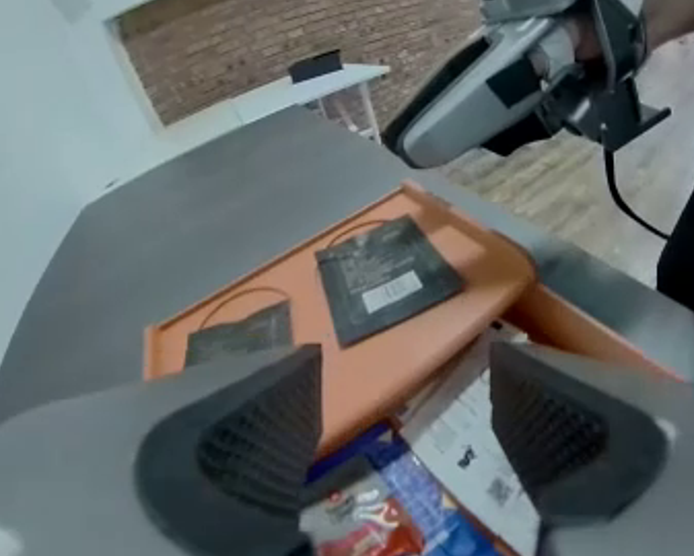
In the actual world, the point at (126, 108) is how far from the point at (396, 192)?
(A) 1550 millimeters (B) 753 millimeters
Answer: (A) 1550 millimeters
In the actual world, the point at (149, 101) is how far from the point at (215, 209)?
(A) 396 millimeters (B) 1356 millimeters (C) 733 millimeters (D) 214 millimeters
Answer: (B) 1356 millimeters
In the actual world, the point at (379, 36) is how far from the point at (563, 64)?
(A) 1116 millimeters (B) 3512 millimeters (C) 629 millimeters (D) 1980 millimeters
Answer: (D) 1980 millimeters
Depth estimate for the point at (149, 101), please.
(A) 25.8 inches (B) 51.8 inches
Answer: (B) 51.8 inches
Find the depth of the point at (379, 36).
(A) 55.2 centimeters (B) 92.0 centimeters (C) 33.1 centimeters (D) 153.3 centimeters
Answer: (D) 153.3 centimeters
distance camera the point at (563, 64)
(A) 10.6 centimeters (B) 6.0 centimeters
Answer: (A) 10.6 centimeters
